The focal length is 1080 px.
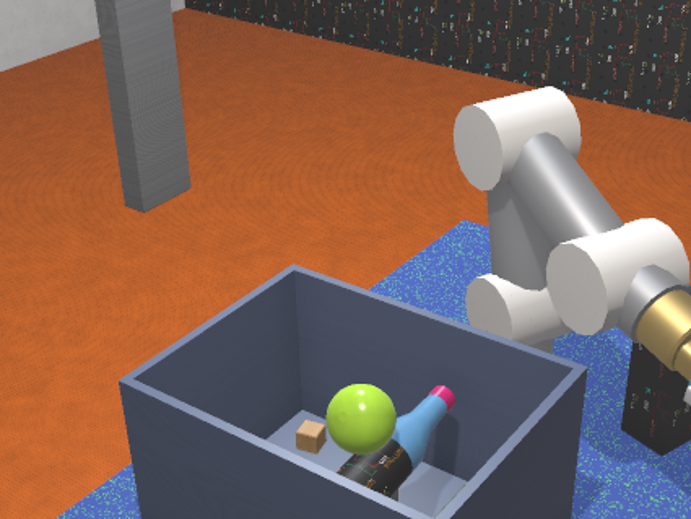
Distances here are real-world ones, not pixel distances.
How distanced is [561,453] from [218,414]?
1.343ft

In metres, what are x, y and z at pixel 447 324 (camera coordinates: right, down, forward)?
(0.116, 0.074, 1.224)

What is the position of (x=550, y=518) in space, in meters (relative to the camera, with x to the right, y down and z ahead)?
(0.227, 0.286, 1.186)

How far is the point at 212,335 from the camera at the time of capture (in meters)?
1.240

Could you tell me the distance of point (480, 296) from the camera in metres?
1.375

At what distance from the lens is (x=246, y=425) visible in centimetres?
134.7

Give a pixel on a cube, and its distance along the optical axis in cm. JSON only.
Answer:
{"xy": [311, 436], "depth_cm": 135.2}

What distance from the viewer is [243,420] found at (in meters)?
1.338

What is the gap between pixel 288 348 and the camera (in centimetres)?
137.8

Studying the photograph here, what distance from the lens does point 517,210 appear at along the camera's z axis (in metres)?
1.308

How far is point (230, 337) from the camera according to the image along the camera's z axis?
1.269 metres

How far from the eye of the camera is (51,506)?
87.07 inches
